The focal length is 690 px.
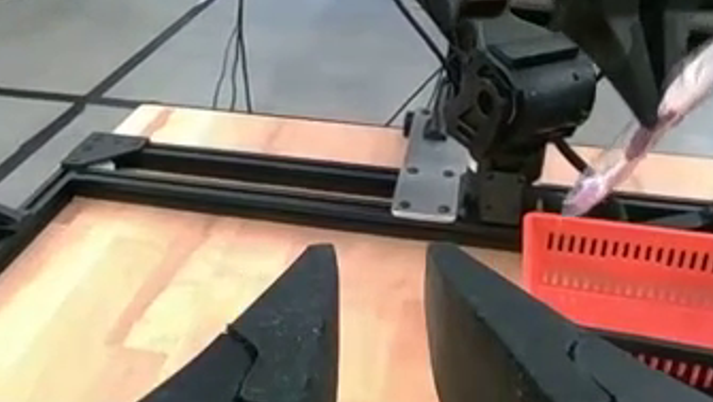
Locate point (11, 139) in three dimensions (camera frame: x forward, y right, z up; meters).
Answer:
(2.400, -1.248, 0.222)

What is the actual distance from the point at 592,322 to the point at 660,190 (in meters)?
0.20

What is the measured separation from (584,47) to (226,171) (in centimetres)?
33.4

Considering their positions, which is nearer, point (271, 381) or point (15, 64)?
point (271, 381)

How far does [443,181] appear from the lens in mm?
569

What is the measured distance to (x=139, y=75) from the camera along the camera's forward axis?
9.373 feet

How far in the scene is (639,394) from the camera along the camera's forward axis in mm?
65

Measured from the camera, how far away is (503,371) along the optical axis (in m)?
0.07

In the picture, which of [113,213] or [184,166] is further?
[184,166]

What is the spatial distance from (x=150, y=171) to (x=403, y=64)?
2460mm

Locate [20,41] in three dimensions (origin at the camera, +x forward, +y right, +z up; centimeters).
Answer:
(318.8, -163.4, 77.2)

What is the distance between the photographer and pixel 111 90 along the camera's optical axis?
8.964 feet

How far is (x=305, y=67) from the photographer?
2944 mm

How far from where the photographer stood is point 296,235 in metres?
0.55

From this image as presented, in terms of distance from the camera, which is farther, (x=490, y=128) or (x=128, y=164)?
(x=128, y=164)

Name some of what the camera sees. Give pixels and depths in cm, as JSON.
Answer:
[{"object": "orange basket", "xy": [669, 288], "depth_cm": 47.7}, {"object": "brush", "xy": [665, 107], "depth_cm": 34.0}]

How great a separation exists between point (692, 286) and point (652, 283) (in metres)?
0.03

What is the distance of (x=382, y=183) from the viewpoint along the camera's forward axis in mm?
583
